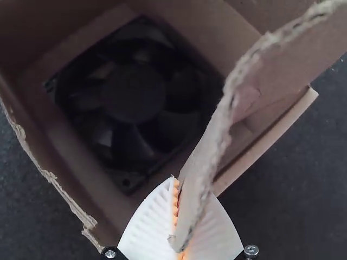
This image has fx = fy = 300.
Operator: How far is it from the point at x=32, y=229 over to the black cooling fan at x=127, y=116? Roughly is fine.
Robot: About 11 cm
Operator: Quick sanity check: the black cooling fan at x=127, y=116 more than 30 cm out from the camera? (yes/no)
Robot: No
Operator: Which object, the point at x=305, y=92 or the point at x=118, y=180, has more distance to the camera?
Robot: The point at x=118, y=180
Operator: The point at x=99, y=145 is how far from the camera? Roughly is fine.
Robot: About 20 cm
